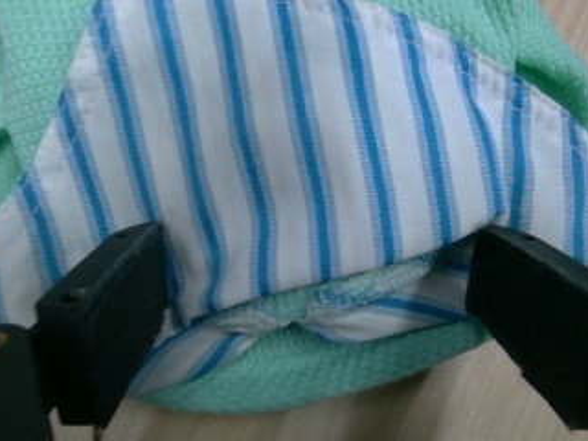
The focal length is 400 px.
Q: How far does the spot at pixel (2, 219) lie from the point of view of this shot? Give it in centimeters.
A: Approximately 8.6 centimeters.
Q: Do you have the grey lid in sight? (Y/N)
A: N.
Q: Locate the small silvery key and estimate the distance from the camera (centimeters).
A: I can't tell, because I don't see any small silvery key.
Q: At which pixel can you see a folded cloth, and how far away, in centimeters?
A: (307, 166), 8.5 centimeters
